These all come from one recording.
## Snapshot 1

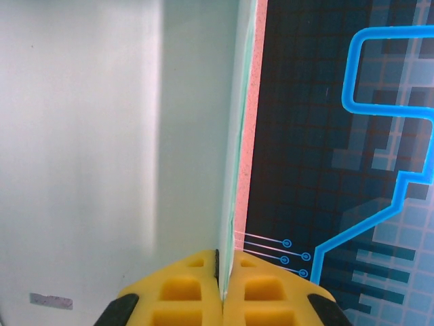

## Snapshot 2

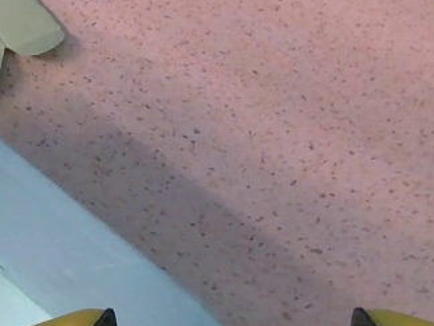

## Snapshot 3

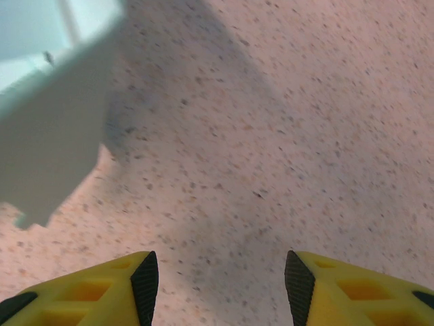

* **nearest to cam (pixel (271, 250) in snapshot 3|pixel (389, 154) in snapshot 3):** Pixel (271, 250) in snapshot 3.
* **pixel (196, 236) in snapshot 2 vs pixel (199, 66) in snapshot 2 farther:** Pixel (199, 66) in snapshot 2.
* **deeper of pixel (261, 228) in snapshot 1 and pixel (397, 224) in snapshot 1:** Pixel (261, 228) in snapshot 1.
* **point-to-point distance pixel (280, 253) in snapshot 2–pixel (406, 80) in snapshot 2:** 7.1 in.
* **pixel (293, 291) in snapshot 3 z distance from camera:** 3.3 in.
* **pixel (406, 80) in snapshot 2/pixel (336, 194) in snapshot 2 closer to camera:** Pixel (336, 194) in snapshot 2.
